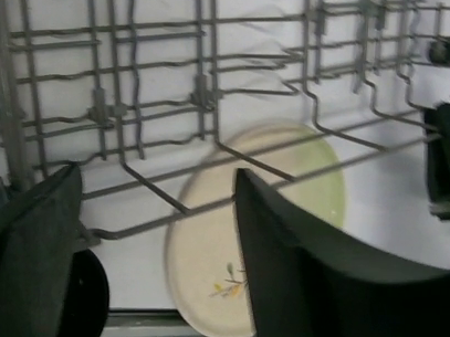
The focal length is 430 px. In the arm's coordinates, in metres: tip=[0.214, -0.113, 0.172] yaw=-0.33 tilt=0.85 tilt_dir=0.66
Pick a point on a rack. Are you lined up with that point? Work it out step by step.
Rack: at (176, 7)
Where the gripper would land if it went straight down: (34, 106)
Gap right in the image ~ 0.105 m
Gap up in the image ~ 0.068 m
Image right, in the arm's axes = (cos(yaw), sin(yaw)) = (cos(-0.33), sin(-0.33)) = (0.946, -0.324)
Image up, in the arm's axes = (-sin(yaw), cos(yaw)) = (0.324, 0.946)
Move = gap right * image right + gap up * image up = 0.105 * (0.946, -0.324) + 0.068 * (0.324, 0.946) = (0.121, 0.030) m
Goal = tip + move = (0.214, -0.113) + (0.121, 0.030) = (0.335, -0.083) m
Distance to move = sqrt(0.121**2 + 0.030**2) = 0.125 m
Lined up (within 0.02 m)? 0.125 >= 0.02, so no
